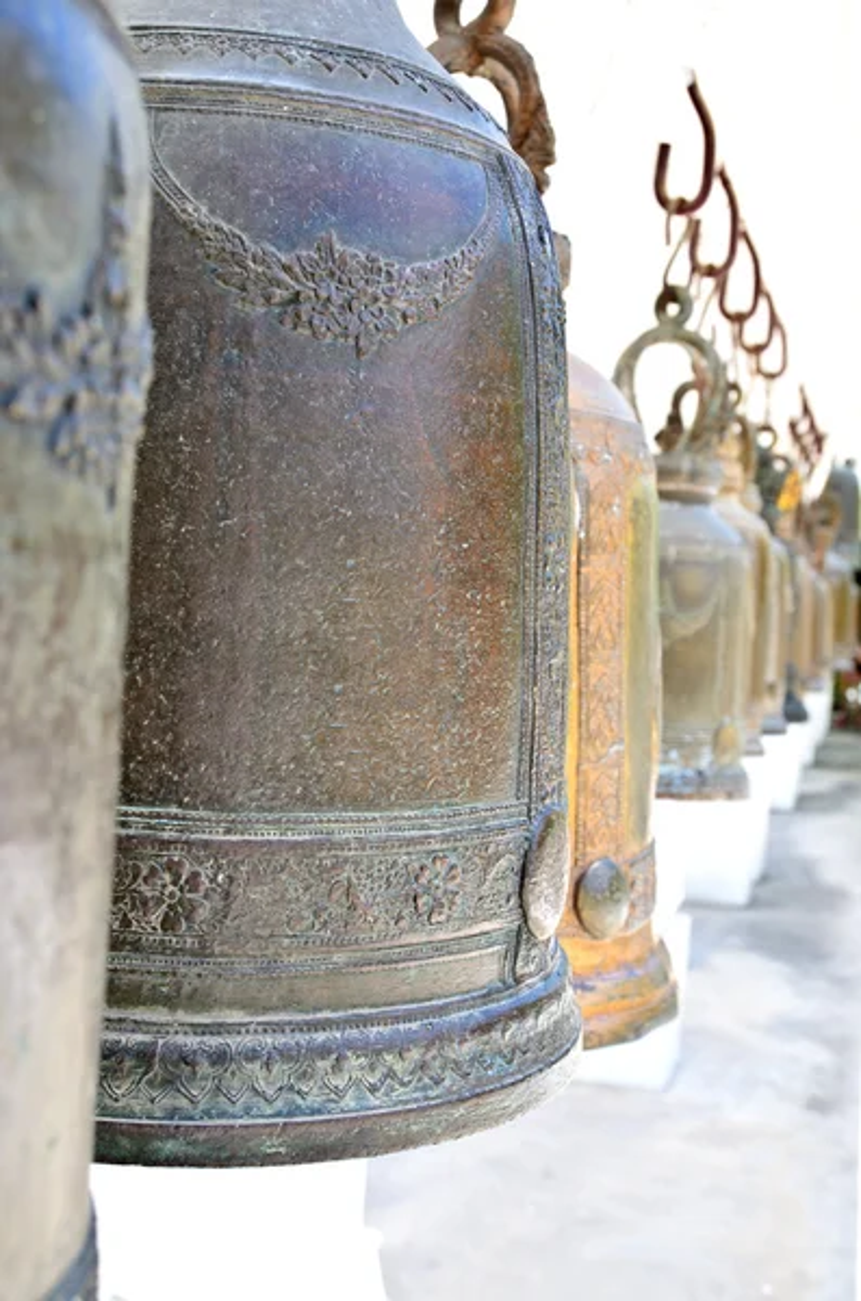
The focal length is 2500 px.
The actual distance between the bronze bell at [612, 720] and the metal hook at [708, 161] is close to 0.94 meters.
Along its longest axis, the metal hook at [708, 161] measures 0.18 meters.
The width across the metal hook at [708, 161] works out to 0.07 meters.
